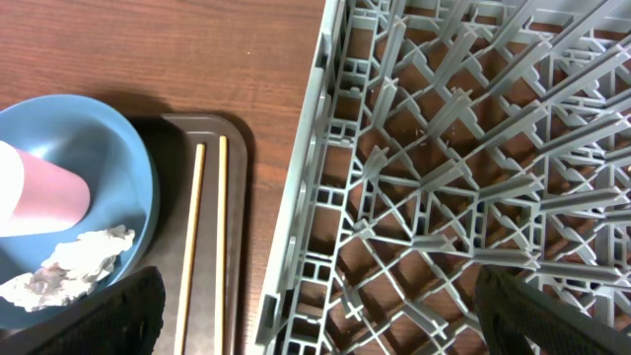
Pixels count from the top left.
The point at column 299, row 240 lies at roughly 0.25 m from the camera.
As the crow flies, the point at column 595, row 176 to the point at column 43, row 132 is 0.52 m.
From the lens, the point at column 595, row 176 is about 0.28 m away.
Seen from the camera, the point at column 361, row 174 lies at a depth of 0.30 m.
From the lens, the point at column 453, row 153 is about 0.29 m away.
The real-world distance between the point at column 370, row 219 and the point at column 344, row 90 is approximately 0.13 m.
